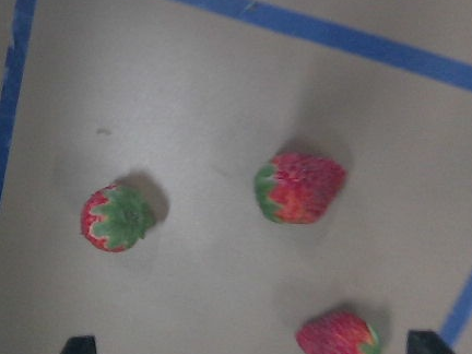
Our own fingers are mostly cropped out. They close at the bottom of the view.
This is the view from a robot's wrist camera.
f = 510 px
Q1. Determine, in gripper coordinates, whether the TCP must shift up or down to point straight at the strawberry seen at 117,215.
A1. up

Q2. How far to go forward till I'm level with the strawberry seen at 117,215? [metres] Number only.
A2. 0.068

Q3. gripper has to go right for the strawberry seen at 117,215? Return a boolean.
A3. false

